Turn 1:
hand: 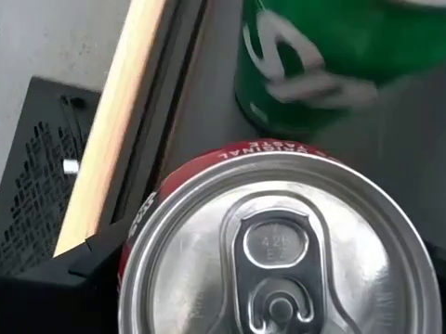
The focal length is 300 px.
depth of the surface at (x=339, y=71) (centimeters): 7
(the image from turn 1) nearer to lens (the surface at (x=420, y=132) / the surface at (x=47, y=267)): surface at (x=47, y=267)
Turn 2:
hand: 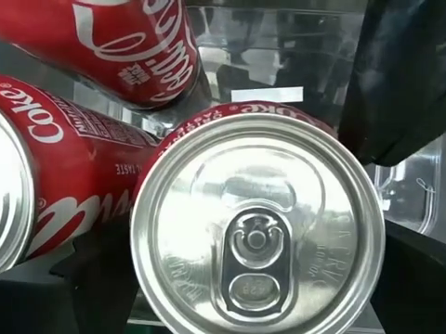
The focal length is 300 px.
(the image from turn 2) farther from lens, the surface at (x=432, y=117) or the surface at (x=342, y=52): surface at (x=342, y=52)
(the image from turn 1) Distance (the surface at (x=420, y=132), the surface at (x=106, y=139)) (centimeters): 18
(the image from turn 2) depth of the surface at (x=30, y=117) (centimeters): 7
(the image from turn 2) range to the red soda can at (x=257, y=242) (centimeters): 7
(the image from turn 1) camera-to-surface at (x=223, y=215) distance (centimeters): 6
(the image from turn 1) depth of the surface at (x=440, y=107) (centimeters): 18
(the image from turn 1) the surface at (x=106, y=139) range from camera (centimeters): 16
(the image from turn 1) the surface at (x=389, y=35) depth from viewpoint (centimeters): 6
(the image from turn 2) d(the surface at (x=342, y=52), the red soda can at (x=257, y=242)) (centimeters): 17
